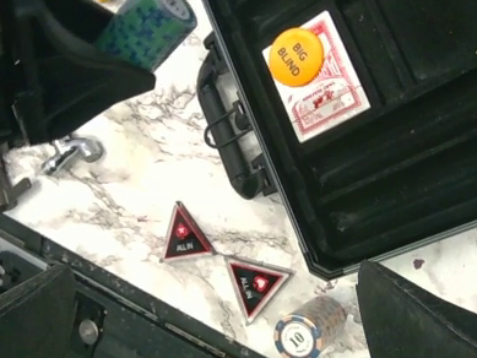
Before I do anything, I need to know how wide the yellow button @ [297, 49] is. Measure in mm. 46 millimeters.
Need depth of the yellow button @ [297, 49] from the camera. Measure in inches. 15.9 inches.
